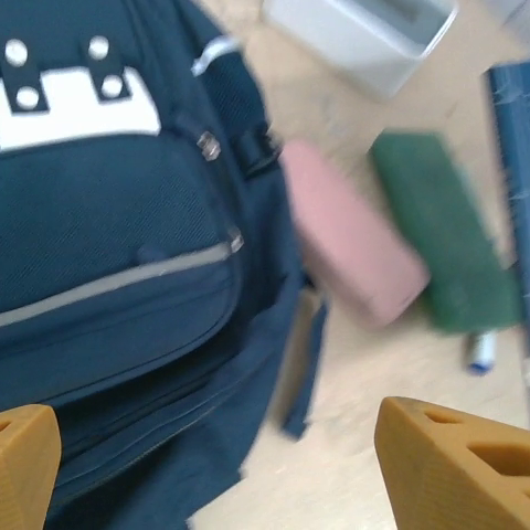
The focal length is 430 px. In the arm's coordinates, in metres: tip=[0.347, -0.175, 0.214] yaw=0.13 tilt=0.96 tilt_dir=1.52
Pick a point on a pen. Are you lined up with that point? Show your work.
Pen: pixel (481, 351)
Where the gripper would land if lowered straight down: (145, 455)
Offset right in the image ≈ 0.272 m
Offset up in the image ≈ 0.085 m
Image right, in the arm's axes = (cos(yaw), sin(yaw)) = (cos(0.13), sin(0.13)) = (0.992, 0.130)
Image up, in the arm's axes = (-sin(yaw), cos(yaw)) = (-0.130, 0.992)
Move = offset right · image right + offset up · image up = 0.272 · (0.992, 0.130) + 0.085 · (-0.130, 0.992) = (0.259, 0.120) m
Goal = tip + move = (0.347, -0.175) + (0.259, 0.120) = (0.606, -0.055) m
Distance to move = √(0.259² + 0.120²) = 0.285 m
Lined up (within 0.02 m)? 0.285 ≥ 0.02, so no
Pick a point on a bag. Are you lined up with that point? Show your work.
Bag: pixel (49, 243)
Where the gripper would land if lowered straight down: (145, 455)
Offset right in the image ≈ -0.063 m
Offset up in the image ≈ 0.108 m
Image right, in the arm's axes = (cos(yaw), sin(yaw)) = (cos(0.13), sin(0.13)) = (0.992, 0.130)
Image up, in the arm's axes = (-sin(yaw), cos(yaw)) = (-0.130, 0.992)
Move = offset right · image right + offset up · image up = -0.063 · (0.992, 0.130) + 0.108 · (-0.130, 0.992) = (-0.077, 0.099) m
Goal = tip + move = (0.347, -0.175) + (-0.077, 0.099) = (0.270, -0.076) m
Distance to move = √((-0.077)² + 0.099²) = 0.125 m
Lined up (within 0.02 m)? 0.125 ≥ 0.02, so no
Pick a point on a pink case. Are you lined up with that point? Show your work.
Pink case: pixel (352, 248)
Where the gripper would land if lowered straight down: (145, 455)
Offset right in the image ≈ 0.153 m
Offset up in the image ≈ 0.152 m
Image right, in the arm's axes = (cos(yaw), sin(yaw)) = (cos(0.13), sin(0.13)) = (0.992, 0.130)
Image up, in the arm's axes = (-sin(yaw), cos(yaw)) = (-0.130, 0.992)
Move = offset right · image right + offset up · image up = 0.153 · (0.992, 0.130) + 0.152 · (-0.130, 0.992) = (0.132, 0.171) m
Goal = tip + move = (0.347, -0.175) + (0.132, 0.171) = (0.479, -0.004) m
Distance to move = √(0.132² + 0.171²) = 0.216 m
Lined up (within 0.02 m)? 0.216 ≥ 0.02, so no
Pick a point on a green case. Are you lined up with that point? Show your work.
Green case: pixel (452, 237)
Where the gripper would land if lowered straight down: (145, 455)
Offset right in the image ≈ 0.248 m
Offset up in the image ≈ 0.174 m
Image right, in the arm's axes = (cos(yaw), sin(yaw)) = (cos(0.13), sin(0.13)) = (0.992, 0.130)
Image up, in the arm's axes = (-sin(yaw), cos(yaw)) = (-0.130, 0.992)
Move = offset right · image right + offset up · image up = 0.248 · (0.992, 0.130) + 0.174 · (-0.130, 0.992) = (0.223, 0.205) m
Goal = tip + move = (0.347, -0.175) + (0.223, 0.205) = (0.570, 0.030) m
Distance to move = √(0.223² + 0.205²) = 0.303 m
Lined up (within 0.02 m)? 0.303 ≥ 0.02, so no
